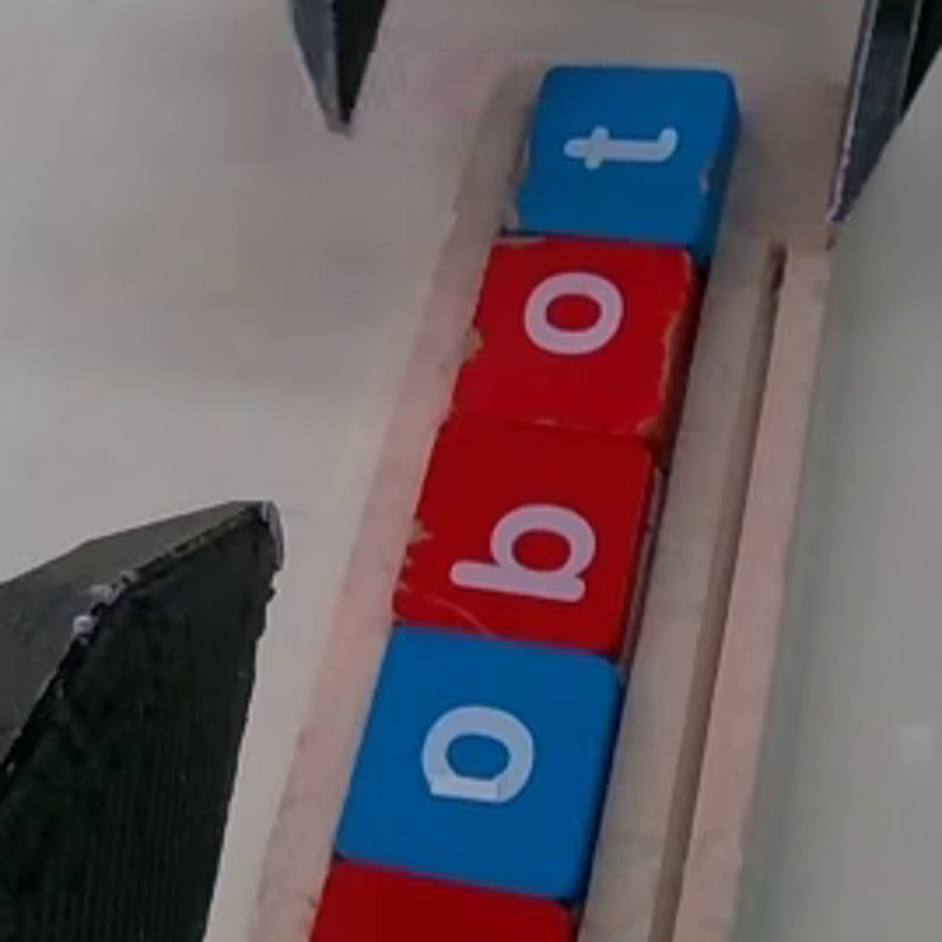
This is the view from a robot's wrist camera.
Prompt: Let's figure out how wide the block @ <478, 779> is. (in cm) A rough figure will do. Digits only.
Response: 3

Prompt: What is the depth value of the block @ <478, 779>? (in cm) A rough figure will do. Digits only.
Response: 17

